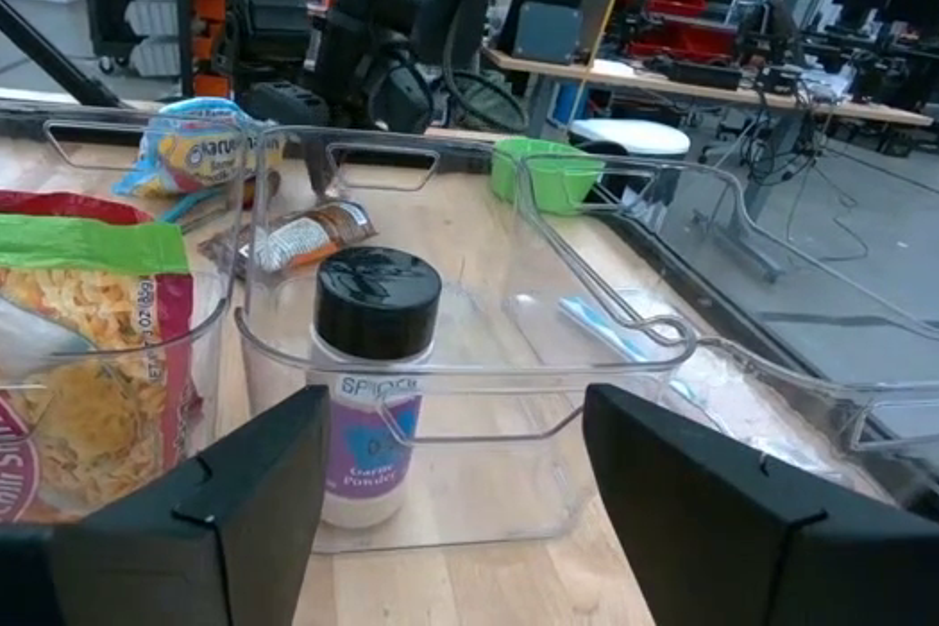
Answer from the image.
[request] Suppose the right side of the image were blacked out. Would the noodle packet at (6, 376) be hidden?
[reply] No.
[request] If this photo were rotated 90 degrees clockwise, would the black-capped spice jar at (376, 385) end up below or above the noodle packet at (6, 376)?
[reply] Below.
